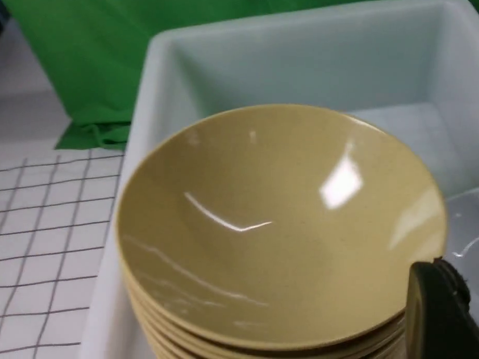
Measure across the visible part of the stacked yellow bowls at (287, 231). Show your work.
Physical size: about 21.0 cm
Endpoints: (115, 231), (447, 231)
Size in pixels = 447 - 115 = 332 px
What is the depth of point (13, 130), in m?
0.735
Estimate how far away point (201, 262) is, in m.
0.357
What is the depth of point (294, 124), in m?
0.401
